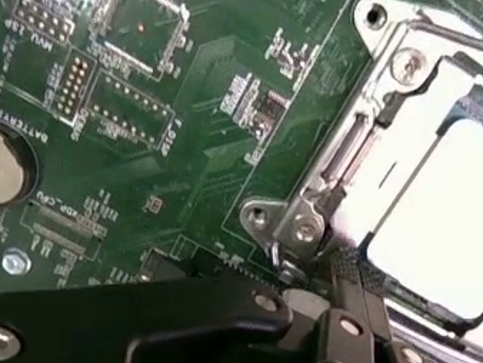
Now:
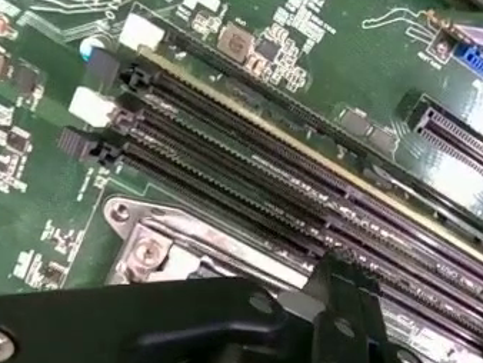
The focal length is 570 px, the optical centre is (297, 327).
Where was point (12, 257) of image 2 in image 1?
[223, 83]
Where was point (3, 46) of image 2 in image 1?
out of view
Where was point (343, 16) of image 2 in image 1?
out of view
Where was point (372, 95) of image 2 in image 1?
out of view
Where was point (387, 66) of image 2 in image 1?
out of view
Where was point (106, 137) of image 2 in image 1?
out of view
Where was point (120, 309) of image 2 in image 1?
on the gripper
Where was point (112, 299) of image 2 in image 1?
on the gripper
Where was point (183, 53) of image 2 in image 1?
out of view
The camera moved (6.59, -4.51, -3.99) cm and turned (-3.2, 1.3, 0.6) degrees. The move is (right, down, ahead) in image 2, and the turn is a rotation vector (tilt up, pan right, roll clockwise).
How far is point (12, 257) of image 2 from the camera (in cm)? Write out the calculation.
Match in image 1: (223, 83)
Lens distortion: small
Corrected for the turn = (223, 83) rotated by (3.2, -1.3, -0.6) degrees = (205, 44)
Disparity in y = 44 - 257 = -213 px
Pixels from centre = 44 - 327 = -283 px
Depth = (focal length * move down - pixels from centre * move ahead) / disparity = (570 * (-4.51) - (-283) * (-3.99)) / (-213) = (-2570.7 - 1129.17) / (-213) = -3699.87 / (-213) = 17.4 cm
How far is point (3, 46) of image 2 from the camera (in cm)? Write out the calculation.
Match in image 1: out of view, so can't triangulate
Depth ≈ 14.3 cm
